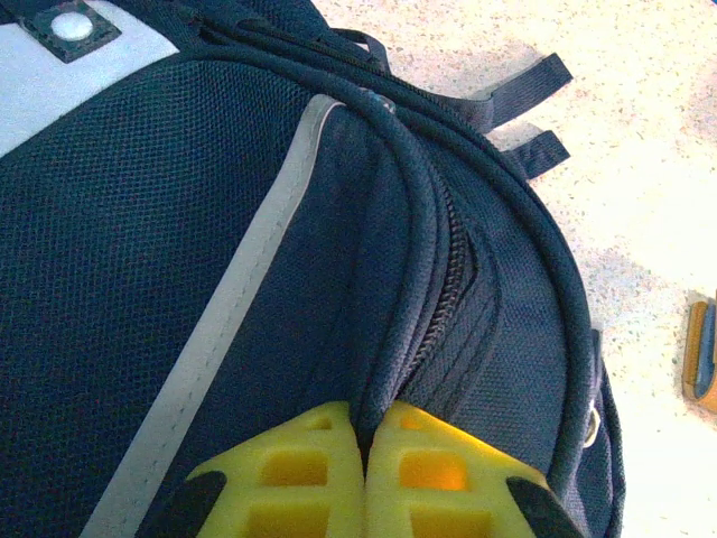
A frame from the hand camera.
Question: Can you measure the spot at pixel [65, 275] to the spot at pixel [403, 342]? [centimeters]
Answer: Around 9cm.

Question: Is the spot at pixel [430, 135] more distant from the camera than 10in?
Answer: no

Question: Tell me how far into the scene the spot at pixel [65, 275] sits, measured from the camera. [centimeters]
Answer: 11cm from the camera.

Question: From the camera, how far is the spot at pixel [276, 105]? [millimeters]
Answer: The spot at pixel [276, 105] sits about 124mm away.

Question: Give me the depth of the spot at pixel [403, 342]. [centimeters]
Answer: The spot at pixel [403, 342] sits about 8cm away.

